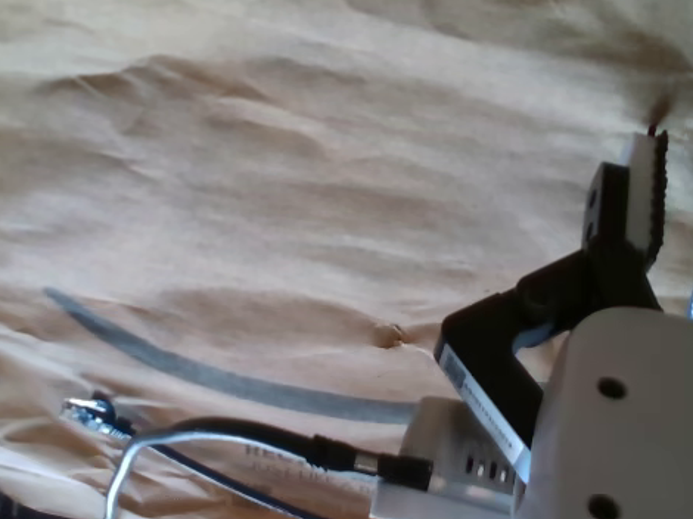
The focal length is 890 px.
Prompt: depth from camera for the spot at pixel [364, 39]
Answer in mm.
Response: 255 millimeters

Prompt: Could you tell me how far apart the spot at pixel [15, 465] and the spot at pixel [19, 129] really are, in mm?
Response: 313 millimeters

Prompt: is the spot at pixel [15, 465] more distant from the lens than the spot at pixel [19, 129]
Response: yes

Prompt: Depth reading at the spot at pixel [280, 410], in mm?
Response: 454 millimeters

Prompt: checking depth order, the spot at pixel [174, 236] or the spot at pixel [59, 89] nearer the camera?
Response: the spot at pixel [59, 89]

